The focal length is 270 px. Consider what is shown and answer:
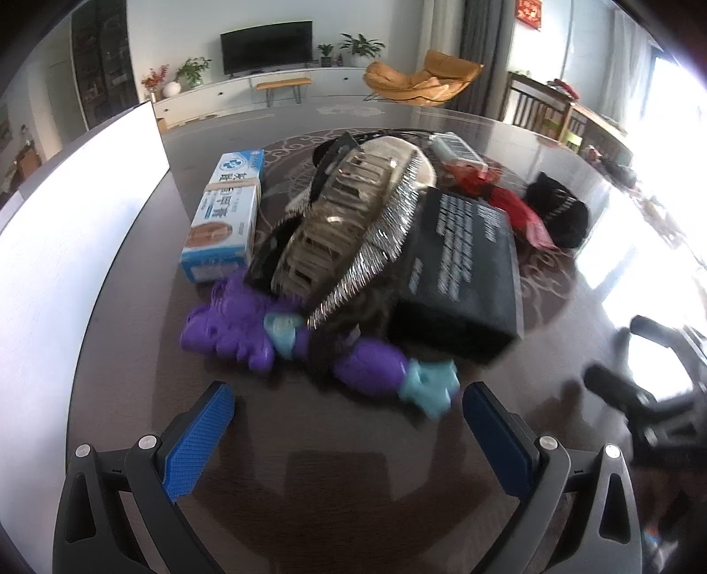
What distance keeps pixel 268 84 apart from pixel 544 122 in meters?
2.472

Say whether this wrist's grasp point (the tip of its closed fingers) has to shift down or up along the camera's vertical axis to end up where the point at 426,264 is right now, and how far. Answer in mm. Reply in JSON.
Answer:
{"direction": "up", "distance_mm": 53}

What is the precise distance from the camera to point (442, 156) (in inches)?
9.27

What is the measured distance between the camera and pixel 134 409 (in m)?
0.104

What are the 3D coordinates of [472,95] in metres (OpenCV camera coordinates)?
(1.222, -2.035, 1.824)

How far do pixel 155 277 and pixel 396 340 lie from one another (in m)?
0.160

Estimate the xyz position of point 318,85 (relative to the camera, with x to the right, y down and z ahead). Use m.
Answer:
(-0.275, -2.206, 2.056)

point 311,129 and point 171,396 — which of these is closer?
point 171,396

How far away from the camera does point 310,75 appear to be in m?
1.954

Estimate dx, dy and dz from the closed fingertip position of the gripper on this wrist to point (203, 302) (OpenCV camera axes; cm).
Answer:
(-8.1, -3.7, 1.1)

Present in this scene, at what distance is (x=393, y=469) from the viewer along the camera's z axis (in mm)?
97

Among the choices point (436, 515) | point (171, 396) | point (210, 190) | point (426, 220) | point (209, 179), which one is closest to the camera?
point (436, 515)

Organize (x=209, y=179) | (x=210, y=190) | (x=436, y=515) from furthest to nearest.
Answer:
(x=209, y=179) → (x=210, y=190) → (x=436, y=515)

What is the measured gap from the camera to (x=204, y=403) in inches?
3.39

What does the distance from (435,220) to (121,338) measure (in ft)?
0.648

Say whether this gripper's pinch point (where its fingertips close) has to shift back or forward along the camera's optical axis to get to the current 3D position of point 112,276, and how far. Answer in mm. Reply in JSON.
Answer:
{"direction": "forward", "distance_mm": 24}

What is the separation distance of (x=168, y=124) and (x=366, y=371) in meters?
3.431

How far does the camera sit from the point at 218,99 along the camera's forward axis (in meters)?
1.976

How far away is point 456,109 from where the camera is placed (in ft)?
6.851

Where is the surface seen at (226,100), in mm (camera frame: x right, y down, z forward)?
(-1224, -2125, 2004)

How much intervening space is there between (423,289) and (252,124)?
15.57 inches

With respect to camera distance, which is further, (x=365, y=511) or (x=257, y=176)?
(x=257, y=176)

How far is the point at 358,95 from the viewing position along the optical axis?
7.165 ft

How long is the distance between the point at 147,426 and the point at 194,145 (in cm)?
37.3

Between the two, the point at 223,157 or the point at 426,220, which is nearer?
the point at 426,220

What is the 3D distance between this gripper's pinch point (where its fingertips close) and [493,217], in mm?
126

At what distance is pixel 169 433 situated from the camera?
6.8 cm
